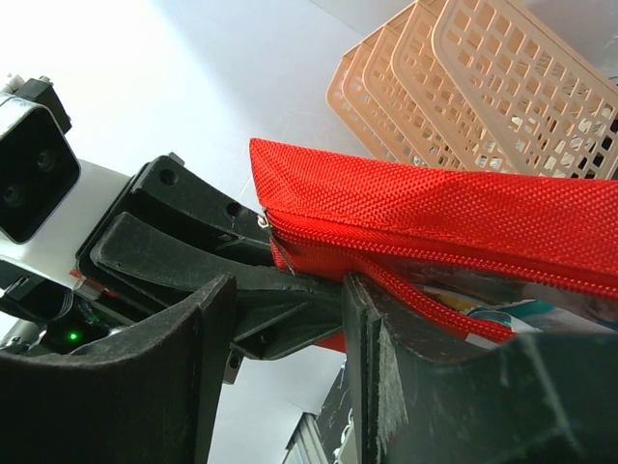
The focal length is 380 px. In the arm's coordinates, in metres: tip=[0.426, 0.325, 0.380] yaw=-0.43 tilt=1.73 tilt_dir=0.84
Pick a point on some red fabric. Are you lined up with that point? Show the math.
Red fabric: at (547, 231)
Spot straight below the gripper: (310, 288)
Gap right in the image ≈ 0.072 m
Gap up in the image ≈ -0.036 m (measured parallel to the ground, though from here the point appears above the landing spot)
Image right, in the arm's axes = (cos(yaw), sin(yaw)) = (cos(-0.43), sin(-0.43)) = (0.909, -0.417)
Image up, in the arm's axes = (-sin(yaw), cos(yaw)) = (0.417, 0.909)
Move = gap right · image right + gap up · image up = 0.072 · (0.909, -0.417) + (-0.036) · (0.417, 0.909) = (0.050, -0.063) m
Goal = tip + move = (0.426, 0.325) + (0.050, -0.063) = (0.476, 0.262) m
Length of the move = √(0.050² + (-0.063)²) = 0.080 m
Lined up (within 0.02 m)? 0.080 ≥ 0.02, so no
